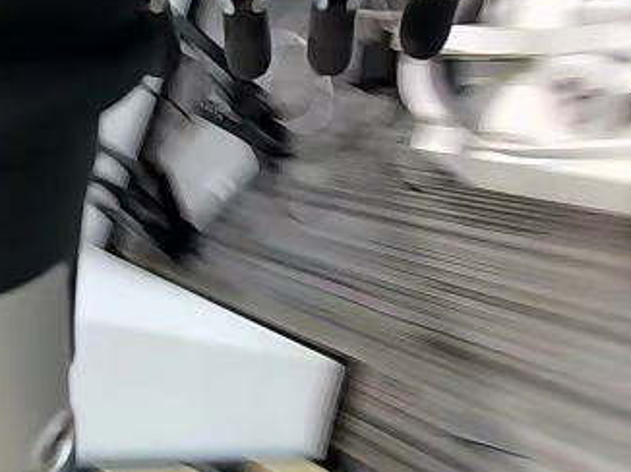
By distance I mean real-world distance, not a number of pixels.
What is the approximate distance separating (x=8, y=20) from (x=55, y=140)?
0.012 m

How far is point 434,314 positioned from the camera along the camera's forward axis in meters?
0.743

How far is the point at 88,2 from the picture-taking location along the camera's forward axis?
0.050 metres

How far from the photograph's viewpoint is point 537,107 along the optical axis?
549 millimetres

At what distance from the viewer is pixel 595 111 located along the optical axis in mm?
521

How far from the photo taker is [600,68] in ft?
1.640

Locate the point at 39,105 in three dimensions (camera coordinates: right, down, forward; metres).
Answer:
(-0.024, -0.012, 0.050)

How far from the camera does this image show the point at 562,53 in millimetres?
508

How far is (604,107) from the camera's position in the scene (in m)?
0.516

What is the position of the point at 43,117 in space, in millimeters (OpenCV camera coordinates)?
(-24, -11, 51)

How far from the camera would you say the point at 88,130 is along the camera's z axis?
5.8 cm

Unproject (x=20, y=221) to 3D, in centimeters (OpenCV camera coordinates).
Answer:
(-2.8, -0.1, 5.5)

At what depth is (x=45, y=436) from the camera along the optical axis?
0.076 m
